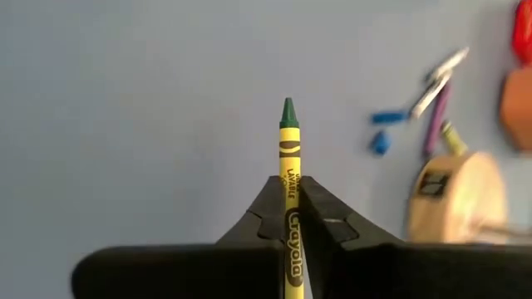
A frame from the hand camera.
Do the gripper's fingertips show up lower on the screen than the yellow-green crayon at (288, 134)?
Yes.

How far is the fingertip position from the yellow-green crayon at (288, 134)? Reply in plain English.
Measured at the fingertips, my distance to the yellow-green crayon at (288, 134) is 24 millimeters.

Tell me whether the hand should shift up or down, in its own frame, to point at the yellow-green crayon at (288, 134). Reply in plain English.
In the gripper frame, the vertical direction toward the yellow-green crayon at (288, 134) is up.

